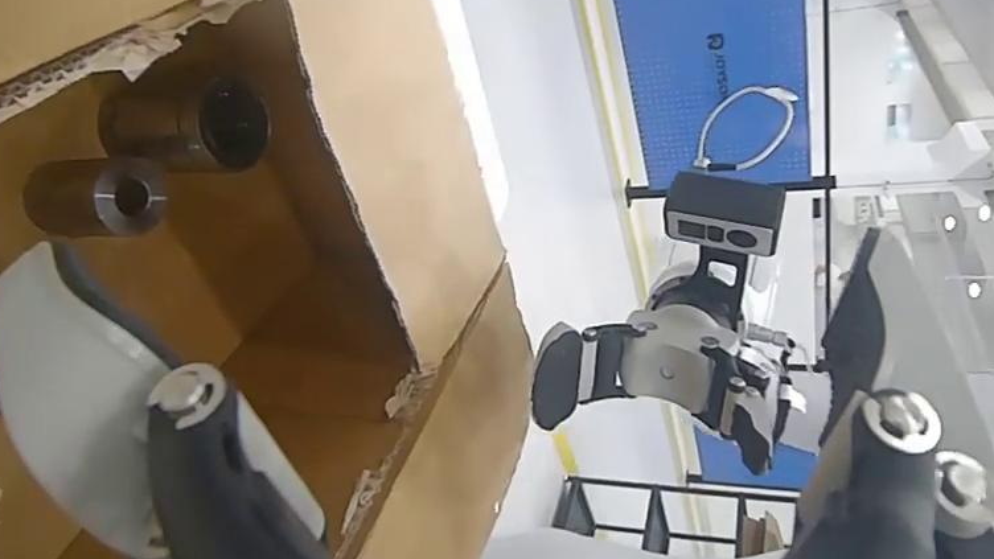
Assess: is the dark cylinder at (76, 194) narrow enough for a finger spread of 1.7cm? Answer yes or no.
no
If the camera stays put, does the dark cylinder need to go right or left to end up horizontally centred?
right
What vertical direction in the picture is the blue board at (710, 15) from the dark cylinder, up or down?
up
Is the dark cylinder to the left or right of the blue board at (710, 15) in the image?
left
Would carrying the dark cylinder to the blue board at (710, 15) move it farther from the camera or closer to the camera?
farther
